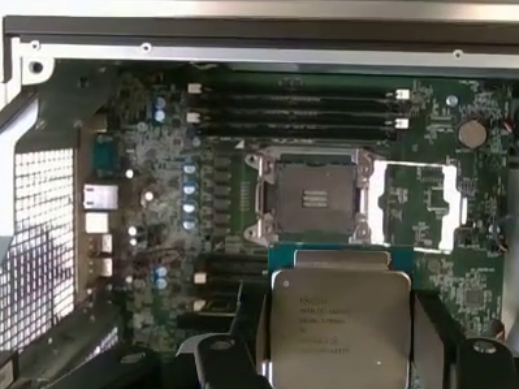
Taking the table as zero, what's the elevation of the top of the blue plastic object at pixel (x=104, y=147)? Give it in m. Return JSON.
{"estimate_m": 0.037}

